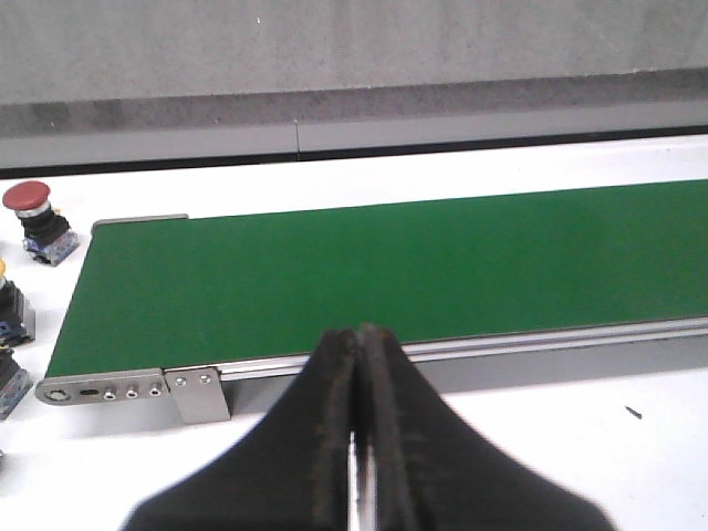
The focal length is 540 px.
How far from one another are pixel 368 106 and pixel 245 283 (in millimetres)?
274

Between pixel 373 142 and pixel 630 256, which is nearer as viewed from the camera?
pixel 630 256

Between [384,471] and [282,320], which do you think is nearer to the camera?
[384,471]

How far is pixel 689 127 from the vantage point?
64.1 cm

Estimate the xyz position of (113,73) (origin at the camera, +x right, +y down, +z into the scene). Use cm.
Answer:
(-26.2, -18.2, 59.4)

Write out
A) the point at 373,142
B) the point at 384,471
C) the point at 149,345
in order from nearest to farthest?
the point at 384,471
the point at 149,345
the point at 373,142

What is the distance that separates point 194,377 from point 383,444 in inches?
12.26

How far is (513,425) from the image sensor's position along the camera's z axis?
394 mm

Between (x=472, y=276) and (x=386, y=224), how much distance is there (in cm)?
8.7

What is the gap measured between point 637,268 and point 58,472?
1.442ft

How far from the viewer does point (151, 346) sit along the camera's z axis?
370 millimetres

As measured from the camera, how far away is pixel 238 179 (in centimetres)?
60.9

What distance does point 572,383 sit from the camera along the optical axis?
1.366 feet

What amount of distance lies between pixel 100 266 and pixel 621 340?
38.7 cm

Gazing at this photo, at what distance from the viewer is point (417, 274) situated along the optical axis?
412 millimetres

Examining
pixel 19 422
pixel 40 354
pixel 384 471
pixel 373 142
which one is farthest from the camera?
pixel 373 142

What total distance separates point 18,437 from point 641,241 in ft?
1.609

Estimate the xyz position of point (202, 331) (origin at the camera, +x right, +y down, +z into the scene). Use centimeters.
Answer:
(-10.6, 6.3, 37.8)

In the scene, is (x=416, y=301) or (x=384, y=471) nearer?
(x=384, y=471)

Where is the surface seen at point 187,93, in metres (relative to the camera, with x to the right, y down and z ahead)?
(-0.174, -0.153, 0.565)

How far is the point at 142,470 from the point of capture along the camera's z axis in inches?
14.81

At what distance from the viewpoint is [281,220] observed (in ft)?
1.508

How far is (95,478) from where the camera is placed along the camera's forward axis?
373 millimetres
